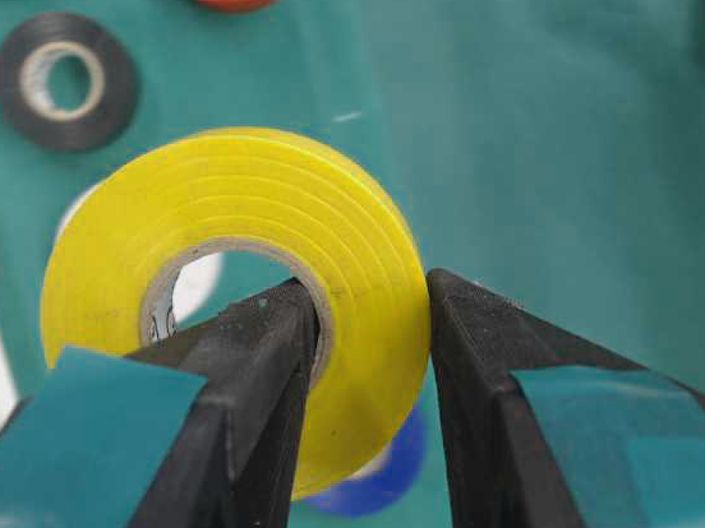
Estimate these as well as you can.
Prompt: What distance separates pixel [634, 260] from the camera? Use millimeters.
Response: ~429 mm.

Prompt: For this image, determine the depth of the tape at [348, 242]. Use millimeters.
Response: ~145 mm.

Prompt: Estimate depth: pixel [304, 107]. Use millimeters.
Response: ~418 mm.

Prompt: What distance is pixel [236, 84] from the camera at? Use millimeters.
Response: ~416 mm.

